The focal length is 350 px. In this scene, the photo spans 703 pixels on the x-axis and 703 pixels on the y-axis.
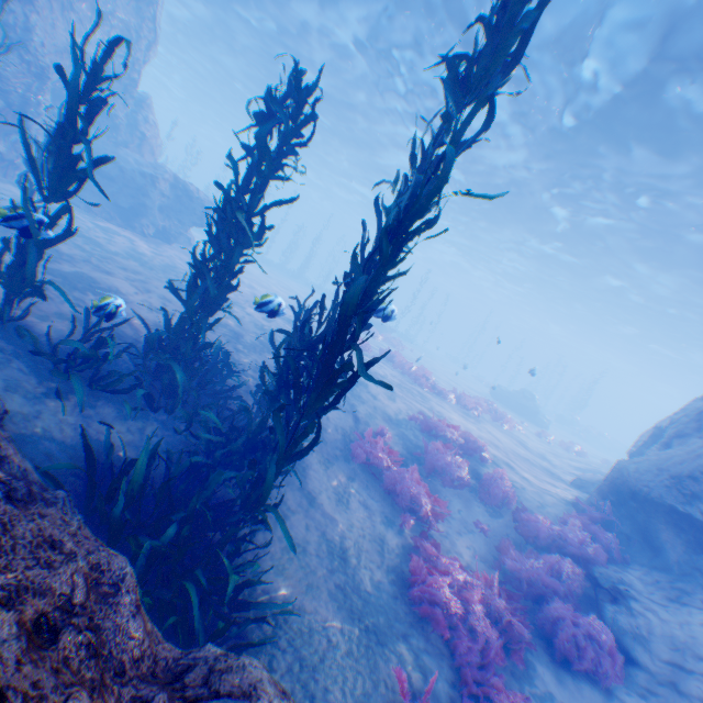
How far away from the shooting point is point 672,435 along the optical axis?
34.2ft

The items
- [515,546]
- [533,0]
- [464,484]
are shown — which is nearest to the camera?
[515,546]

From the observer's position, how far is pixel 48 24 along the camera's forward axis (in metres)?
11.4

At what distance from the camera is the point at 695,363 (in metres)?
36.2

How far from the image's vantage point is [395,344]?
26.9 m

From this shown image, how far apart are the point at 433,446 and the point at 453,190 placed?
23.6 meters

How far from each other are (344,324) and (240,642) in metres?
3.79

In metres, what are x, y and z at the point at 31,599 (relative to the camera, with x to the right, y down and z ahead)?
(-1.94, 1.50, 2.13)

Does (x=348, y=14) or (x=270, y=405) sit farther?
(x=348, y=14)

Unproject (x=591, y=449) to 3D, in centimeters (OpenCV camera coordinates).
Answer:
(2155, 883, 3156)

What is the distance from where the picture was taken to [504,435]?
16297 millimetres

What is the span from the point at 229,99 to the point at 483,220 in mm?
27843

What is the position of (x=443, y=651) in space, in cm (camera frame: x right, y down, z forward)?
(139, 454, 531)

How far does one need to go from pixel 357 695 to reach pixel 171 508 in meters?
3.13

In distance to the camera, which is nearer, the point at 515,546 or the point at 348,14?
the point at 515,546

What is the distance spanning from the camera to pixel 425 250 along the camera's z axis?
5469cm

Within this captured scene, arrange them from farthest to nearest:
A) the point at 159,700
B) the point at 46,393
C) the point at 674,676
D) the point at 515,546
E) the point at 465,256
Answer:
the point at 465,256
the point at 515,546
the point at 674,676
the point at 46,393
the point at 159,700

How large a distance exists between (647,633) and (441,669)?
178 inches

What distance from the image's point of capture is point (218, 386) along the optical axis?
25.1ft

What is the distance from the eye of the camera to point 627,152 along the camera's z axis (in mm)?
14375

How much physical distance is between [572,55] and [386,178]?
880 inches

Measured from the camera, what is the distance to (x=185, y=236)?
1880 centimetres

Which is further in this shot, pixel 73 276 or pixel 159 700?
pixel 73 276
